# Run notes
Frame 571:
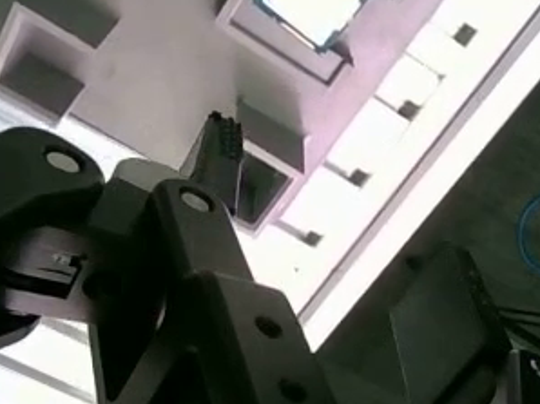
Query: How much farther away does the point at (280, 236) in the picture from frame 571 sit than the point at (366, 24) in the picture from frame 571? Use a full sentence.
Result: Measured from the camera, the point at (280, 236) in the picture from frame 571 sits behind the point at (366, 24) in the picture from frame 571 by 6.0 cm.
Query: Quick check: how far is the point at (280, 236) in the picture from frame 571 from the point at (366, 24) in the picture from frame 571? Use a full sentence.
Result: The 3D distance between the point at (280, 236) in the picture from frame 571 and the point at (366, 24) in the picture from frame 571 comes to 11.4 cm.
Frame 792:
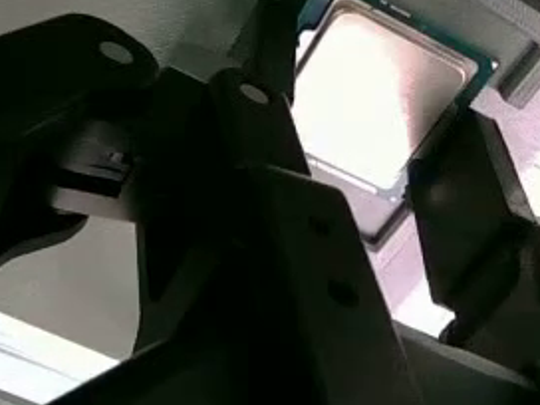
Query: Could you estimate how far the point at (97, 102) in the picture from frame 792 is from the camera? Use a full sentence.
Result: The estimated depth of the point at (97, 102) in the picture from frame 792 from the camera is 10.7 cm.
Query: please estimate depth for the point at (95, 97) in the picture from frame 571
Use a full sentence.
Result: The range from the camera to the point at (95, 97) in the picture from frame 571 is 32.4 cm.
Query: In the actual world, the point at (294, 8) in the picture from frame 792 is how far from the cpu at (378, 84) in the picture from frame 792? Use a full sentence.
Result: The straight-line distance between the point at (294, 8) in the picture from frame 792 and the cpu at (378, 84) in the picture from frame 792 is 2.1 cm.
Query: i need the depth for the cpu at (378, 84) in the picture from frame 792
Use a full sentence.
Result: The camera sees the cpu at (378, 84) in the picture from frame 792 at a depth of 14.5 cm.
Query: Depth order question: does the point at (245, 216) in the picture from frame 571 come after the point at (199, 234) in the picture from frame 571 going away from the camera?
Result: yes
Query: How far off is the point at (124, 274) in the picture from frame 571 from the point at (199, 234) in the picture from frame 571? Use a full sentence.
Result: Measured point to point, the point at (199, 234) in the picture from frame 571 and the point at (124, 274) in the picture from frame 571 are 1.4 cm apart.
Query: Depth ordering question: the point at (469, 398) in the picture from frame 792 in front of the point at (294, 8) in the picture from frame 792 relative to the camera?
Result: yes
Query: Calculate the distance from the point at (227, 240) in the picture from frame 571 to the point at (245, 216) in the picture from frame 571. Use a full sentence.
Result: The segment joining the point at (227, 240) in the picture from frame 571 and the point at (245, 216) in the picture from frame 571 has a length of 20.1 cm.
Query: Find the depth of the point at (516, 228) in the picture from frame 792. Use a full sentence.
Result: In camera coordinates, the point at (516, 228) in the picture from frame 792 has a depth of 12.6 cm.
